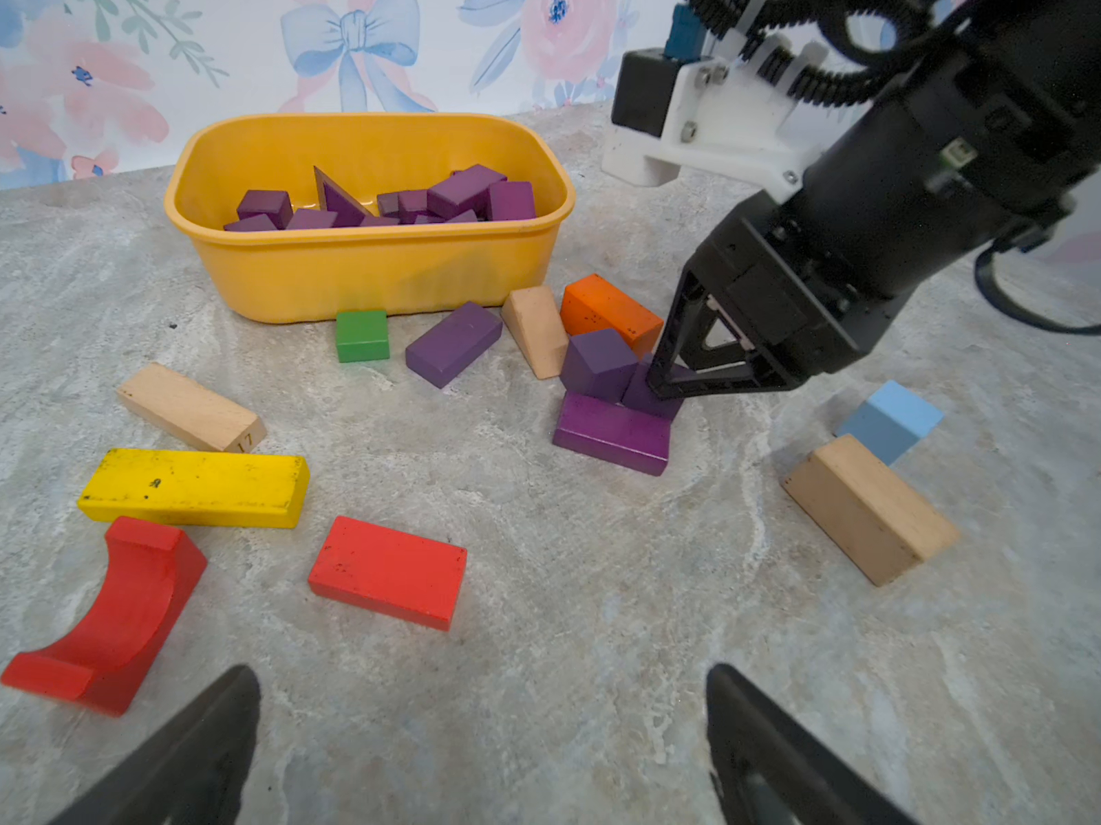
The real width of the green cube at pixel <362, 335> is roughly 0.03 meters.
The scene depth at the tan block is 0.22 meters.
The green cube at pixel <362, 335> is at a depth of 0.29 meters.
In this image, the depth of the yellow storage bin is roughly 0.28 meters.
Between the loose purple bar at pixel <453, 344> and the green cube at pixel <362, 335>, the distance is 0.06 meters.
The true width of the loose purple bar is 0.03 meters.
